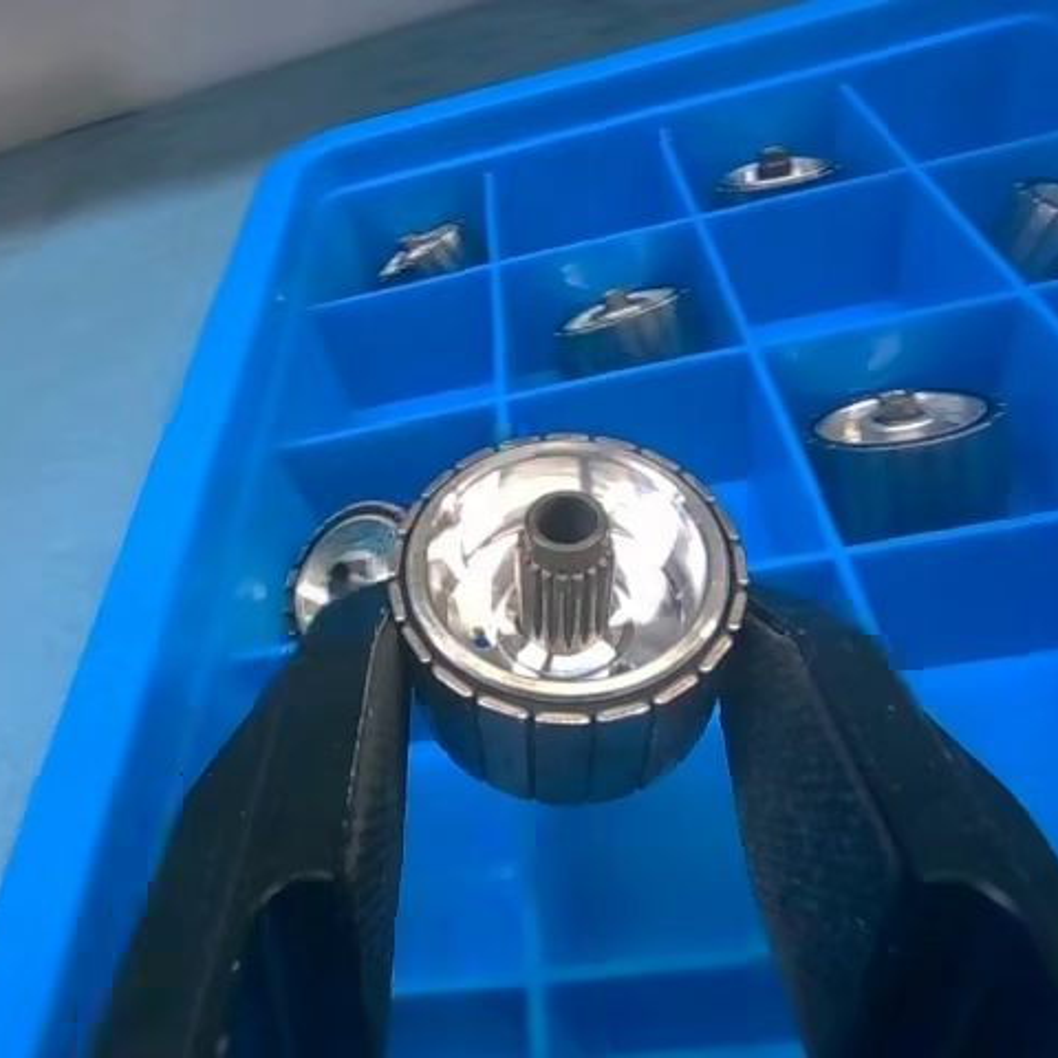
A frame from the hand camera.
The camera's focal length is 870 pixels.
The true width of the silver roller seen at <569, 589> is 3.6 centimeters.
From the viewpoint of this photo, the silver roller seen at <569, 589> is 8.7 centimeters away.
